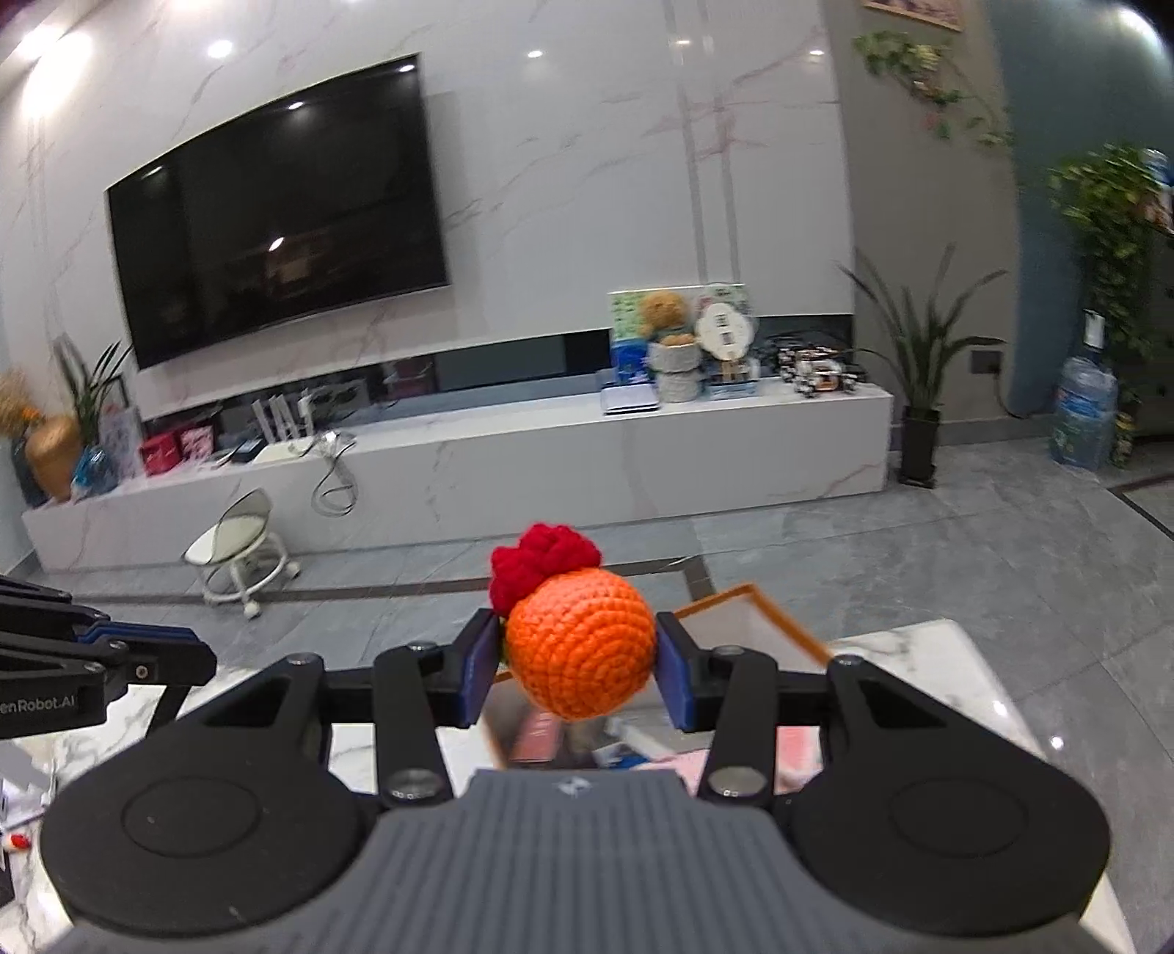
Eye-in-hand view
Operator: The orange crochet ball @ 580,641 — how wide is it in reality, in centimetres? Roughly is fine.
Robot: 3 cm
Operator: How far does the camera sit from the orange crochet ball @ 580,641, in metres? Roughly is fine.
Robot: Somewhere near 0.12 m.
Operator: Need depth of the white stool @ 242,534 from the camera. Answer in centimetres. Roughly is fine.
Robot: 133 cm.
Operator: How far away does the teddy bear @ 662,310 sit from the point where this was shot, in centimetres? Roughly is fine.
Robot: Estimated at 145 cm.
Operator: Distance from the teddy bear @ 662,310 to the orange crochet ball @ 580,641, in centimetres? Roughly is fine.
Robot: I get 145 cm.
